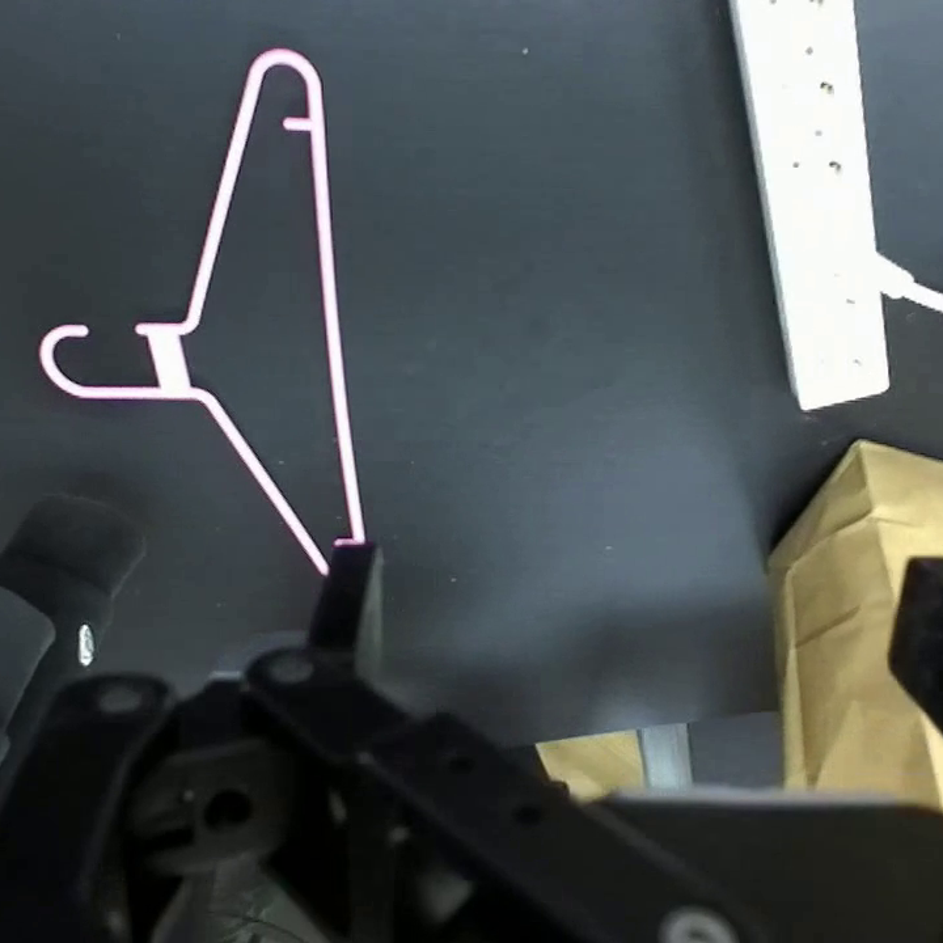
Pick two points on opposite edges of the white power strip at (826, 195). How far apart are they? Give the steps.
Actual size ≈ 5.5 cm
Endpoints: (765, 205), (870, 189)
Size in pixels = √((870 - 765)² + (205 - 189)²) = 106 px
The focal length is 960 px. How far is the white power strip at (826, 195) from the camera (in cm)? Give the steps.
Distance from the camera = focal length × actual size / size in pixels = 960 × 5.5 / 106 = 49.8 cm
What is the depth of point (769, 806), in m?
0.096
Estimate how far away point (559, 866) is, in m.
0.077
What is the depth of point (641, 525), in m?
0.701
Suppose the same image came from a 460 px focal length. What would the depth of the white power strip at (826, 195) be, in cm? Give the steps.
Distance from the camera = focal length × actual size / size in pixels = 460 × 5.5 / 106 = 23.9 cm
